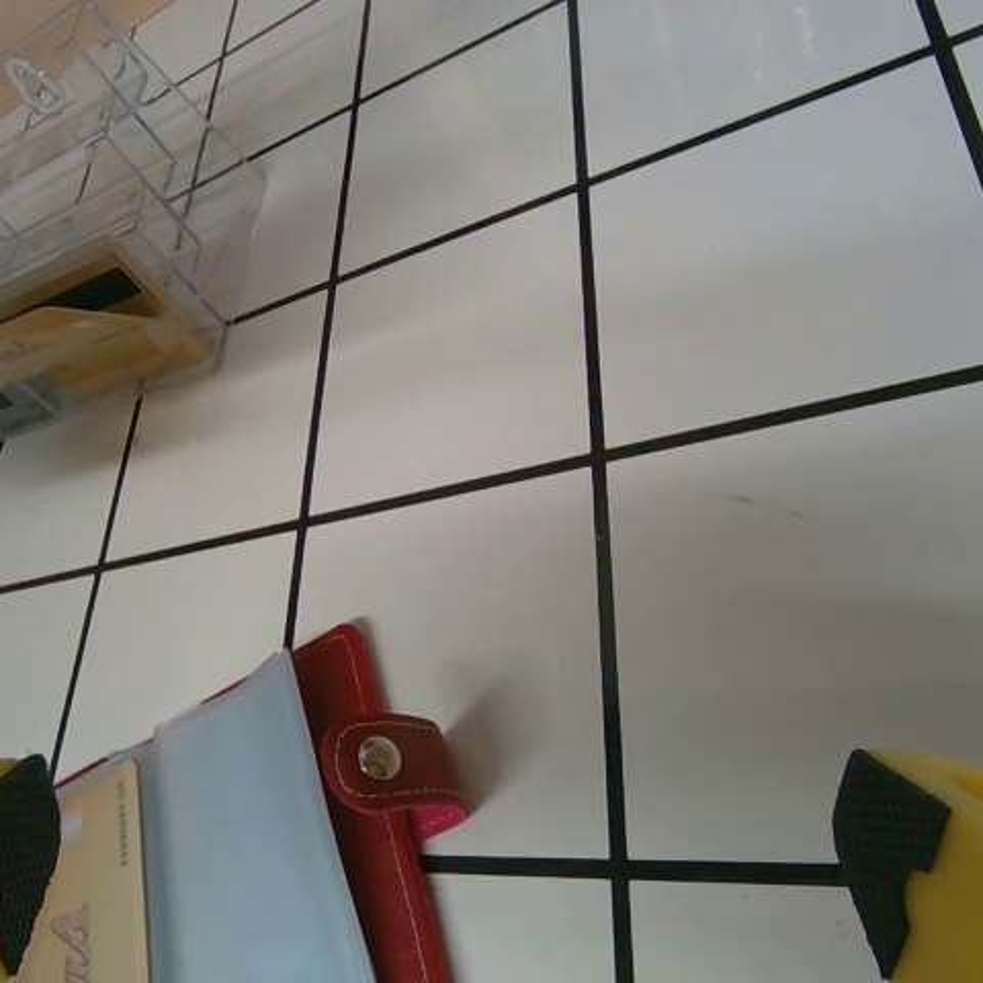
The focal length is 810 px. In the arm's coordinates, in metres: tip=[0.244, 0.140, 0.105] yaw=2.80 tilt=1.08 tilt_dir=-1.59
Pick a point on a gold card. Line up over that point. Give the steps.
Gold card: pixel (91, 936)
Spot straight below the gripper: (686, 870)
Error right in the image ≈ -0.165 m
Error up in the image ≈ -0.009 m
Image right, in the arm's axes = (cos(yaw), sin(yaw)) = (cos(2.80), sin(2.80)) = (-0.942, 0.335)
Image up, in the arm's axes = (-sin(yaw), cos(yaw)) = (-0.335, -0.942)
Move = error right × image right + error up × image up = -0.165 × (-0.942, 0.335) + (-0.009) × (-0.335, -0.942) = (0.158, -0.047) m
Target = tip + move = (0.244, 0.140) + (0.158, -0.047) = (0.402, 0.093) m
Length of the move = √(0.158² + (-0.047)²) = 0.165 m
Lined up before moving (within 0.02 m)? 0.165 ≥ 0.02, so no
